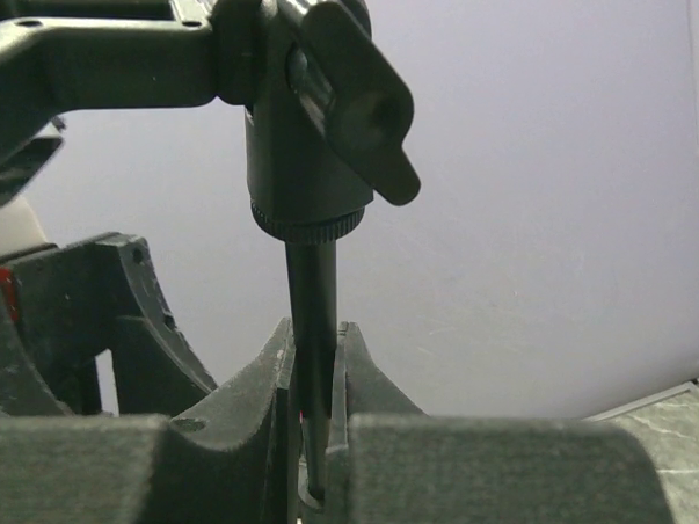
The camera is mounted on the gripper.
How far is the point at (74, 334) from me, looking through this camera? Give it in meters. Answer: approximately 0.200m
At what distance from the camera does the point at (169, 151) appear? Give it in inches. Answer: approximately 19.9in
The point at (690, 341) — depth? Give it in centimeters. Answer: approximately 68.6cm
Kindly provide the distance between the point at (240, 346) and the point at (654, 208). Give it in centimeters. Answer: approximately 52.2cm
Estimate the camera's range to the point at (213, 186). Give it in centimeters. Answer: approximately 52.6cm
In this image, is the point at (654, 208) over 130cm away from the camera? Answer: no
